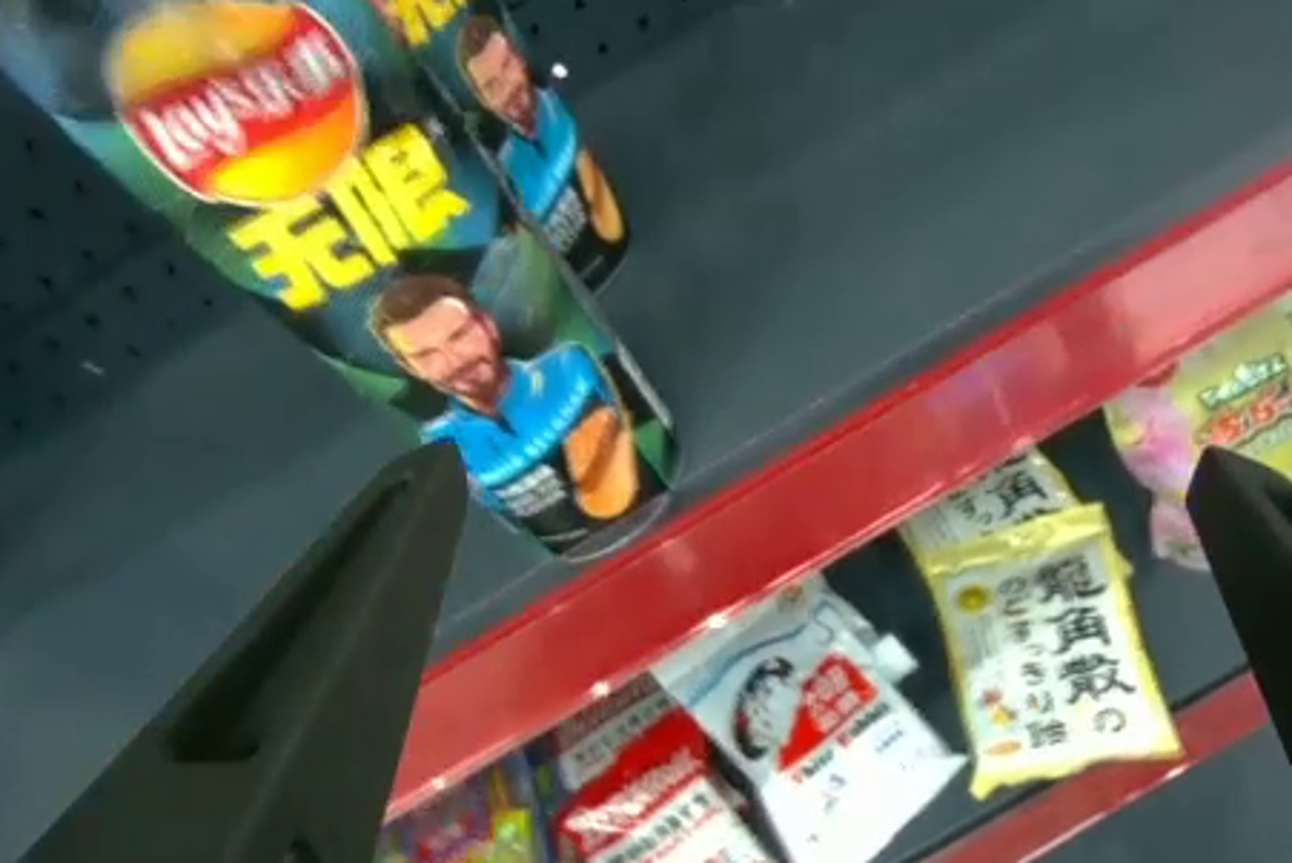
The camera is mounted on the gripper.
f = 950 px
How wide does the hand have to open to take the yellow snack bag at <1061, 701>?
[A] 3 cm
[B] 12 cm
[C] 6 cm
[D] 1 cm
[B]

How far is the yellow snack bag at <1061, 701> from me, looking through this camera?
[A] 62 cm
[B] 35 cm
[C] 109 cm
[A]

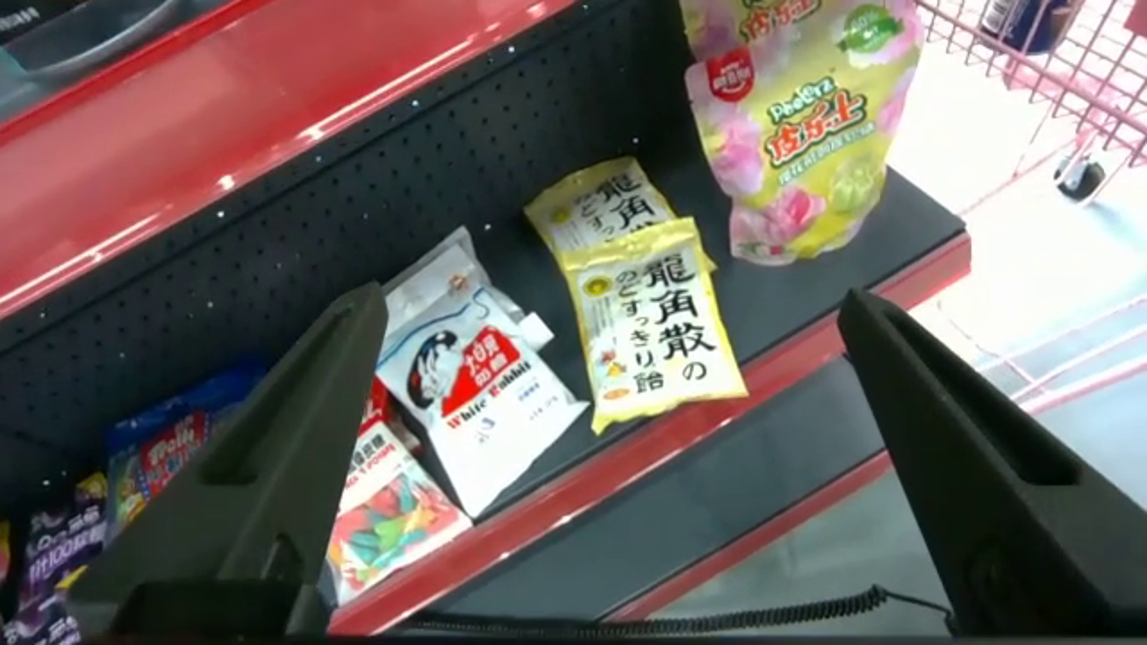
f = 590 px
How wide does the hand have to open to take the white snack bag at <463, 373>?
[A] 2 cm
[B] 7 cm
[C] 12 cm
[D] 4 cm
[C]

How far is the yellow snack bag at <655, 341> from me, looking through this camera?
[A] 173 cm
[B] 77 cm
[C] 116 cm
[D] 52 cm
[D]

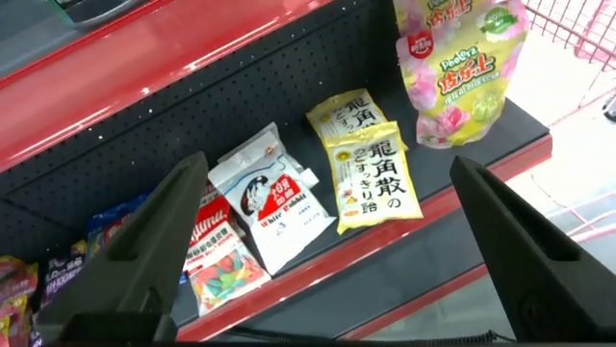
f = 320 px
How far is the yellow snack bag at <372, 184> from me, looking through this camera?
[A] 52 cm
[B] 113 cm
[A]

